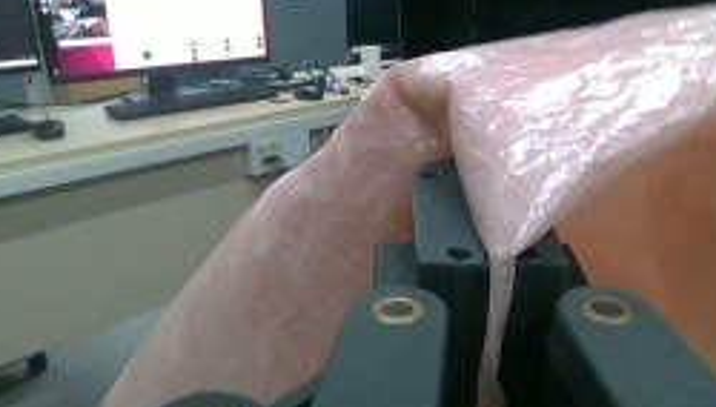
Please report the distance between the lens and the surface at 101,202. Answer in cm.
Estimated at 133.7 cm.
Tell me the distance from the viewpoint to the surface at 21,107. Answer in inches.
63.8 in.
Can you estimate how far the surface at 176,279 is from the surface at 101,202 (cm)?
Close to 27.0 cm.
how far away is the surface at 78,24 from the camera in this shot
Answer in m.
It's about 1.549 m away.
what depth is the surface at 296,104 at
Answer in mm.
Somewhere near 1639 mm.
